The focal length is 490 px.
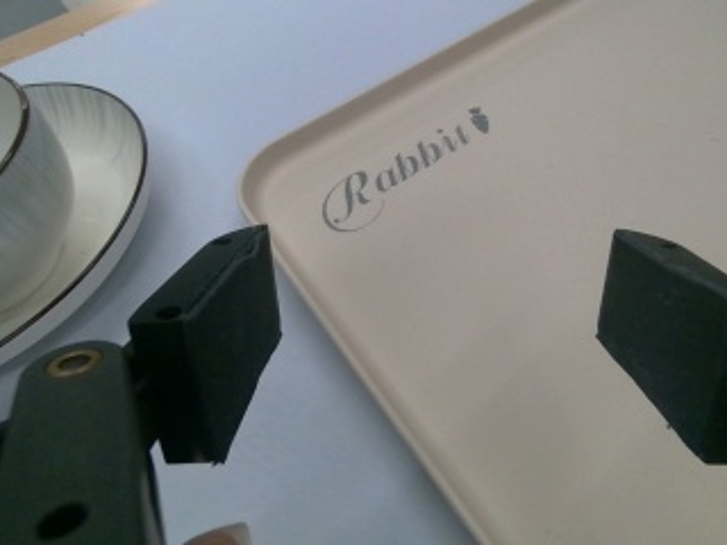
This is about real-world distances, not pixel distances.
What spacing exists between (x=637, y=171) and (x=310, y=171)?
0.153 m

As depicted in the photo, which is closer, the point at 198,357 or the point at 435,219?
the point at 198,357

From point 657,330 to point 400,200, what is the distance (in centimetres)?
15.1

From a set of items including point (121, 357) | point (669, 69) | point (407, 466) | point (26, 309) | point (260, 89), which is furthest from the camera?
point (260, 89)

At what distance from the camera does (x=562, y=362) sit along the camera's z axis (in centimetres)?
17.0

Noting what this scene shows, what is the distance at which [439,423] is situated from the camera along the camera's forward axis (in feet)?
0.548

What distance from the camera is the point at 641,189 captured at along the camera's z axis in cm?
20.5

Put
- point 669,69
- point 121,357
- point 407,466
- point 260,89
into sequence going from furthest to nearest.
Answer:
point 260,89, point 669,69, point 407,466, point 121,357

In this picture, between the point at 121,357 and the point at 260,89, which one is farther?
the point at 260,89

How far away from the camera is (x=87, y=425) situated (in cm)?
6.2

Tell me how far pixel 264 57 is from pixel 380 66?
0.078 metres

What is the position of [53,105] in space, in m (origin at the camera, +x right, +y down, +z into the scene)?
(-0.165, -0.090, 0.276)

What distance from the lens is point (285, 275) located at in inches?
8.52

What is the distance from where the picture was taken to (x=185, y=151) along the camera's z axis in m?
0.277

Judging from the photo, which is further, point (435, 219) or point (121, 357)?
point (435, 219)

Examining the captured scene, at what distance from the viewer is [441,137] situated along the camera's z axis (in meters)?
0.243

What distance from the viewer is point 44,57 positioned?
1.184ft

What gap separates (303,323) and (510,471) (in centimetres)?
9.6

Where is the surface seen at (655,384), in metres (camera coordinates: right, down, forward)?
(0.053, 0.021, 0.085)

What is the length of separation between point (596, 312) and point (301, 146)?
0.526 ft

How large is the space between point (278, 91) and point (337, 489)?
0.225 m

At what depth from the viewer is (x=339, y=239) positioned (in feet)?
0.718

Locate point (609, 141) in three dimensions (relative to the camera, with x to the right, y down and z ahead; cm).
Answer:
(11.7, -6.2, 22.3)
